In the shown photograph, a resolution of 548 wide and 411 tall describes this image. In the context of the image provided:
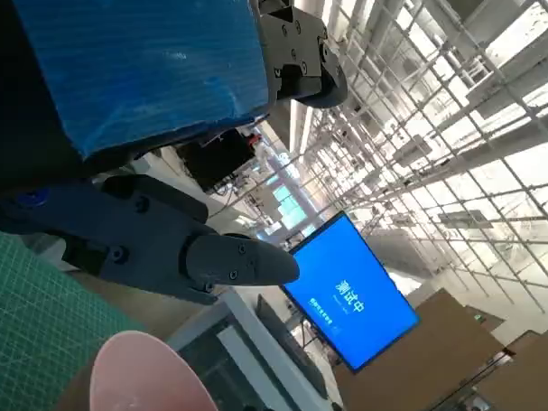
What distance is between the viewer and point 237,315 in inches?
40.35

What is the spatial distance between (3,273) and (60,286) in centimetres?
7.0

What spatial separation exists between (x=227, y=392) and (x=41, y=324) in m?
0.892

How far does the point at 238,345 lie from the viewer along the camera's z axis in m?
1.019

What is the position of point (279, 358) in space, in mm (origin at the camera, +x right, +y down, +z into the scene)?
(16, 439, 1010)

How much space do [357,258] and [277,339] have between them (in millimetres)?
351

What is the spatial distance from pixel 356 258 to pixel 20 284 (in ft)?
3.034

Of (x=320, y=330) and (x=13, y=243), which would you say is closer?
(x=13, y=243)

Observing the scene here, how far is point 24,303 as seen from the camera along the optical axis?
1.222ft

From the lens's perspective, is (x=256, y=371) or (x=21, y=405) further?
(x=256, y=371)

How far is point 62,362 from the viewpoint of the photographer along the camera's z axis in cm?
35.9

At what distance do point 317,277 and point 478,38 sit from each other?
264.3 cm

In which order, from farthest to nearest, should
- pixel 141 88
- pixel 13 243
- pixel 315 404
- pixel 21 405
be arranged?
1. pixel 315 404
2. pixel 13 243
3. pixel 21 405
4. pixel 141 88

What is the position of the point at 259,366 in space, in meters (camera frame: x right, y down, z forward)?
(-0.042, 0.465, 1.015)

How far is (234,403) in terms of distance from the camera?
3.693ft

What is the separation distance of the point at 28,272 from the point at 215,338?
76.9 cm

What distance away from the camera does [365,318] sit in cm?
114.8

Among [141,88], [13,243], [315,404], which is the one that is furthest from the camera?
[315,404]

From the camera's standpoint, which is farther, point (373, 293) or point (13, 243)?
point (373, 293)

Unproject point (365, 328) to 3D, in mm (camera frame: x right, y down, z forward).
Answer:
(299, 403, 1150)

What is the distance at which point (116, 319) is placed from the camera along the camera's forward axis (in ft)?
1.580

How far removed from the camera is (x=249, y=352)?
1.017 metres

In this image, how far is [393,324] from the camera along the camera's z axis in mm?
1154
